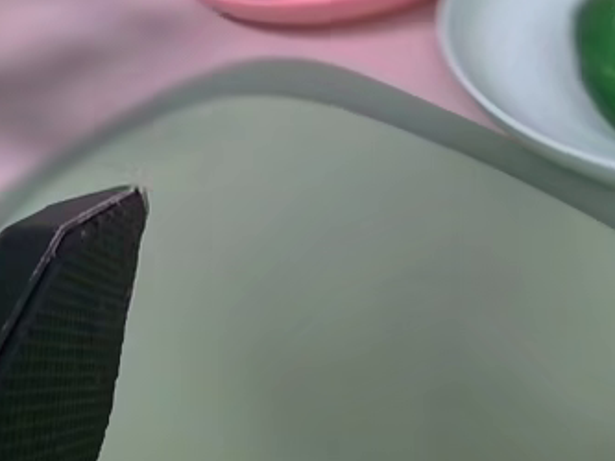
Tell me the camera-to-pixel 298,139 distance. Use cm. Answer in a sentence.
The camera is separated from pixel 298,139 by 27.8 centimetres.

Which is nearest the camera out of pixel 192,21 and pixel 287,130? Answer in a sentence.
Of pixel 287,130 and pixel 192,21, the one nearer the lens is pixel 287,130.

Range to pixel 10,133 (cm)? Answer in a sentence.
In camera coordinates, pixel 10,133 has a depth of 33.5 centimetres.

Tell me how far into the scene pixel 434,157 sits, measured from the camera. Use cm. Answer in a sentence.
From the lens, pixel 434,157 is about 25.4 centimetres away.

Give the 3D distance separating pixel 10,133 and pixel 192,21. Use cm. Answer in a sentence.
Pixel 192,21 lies at a distance from pixel 10,133 of about 10.5 centimetres.

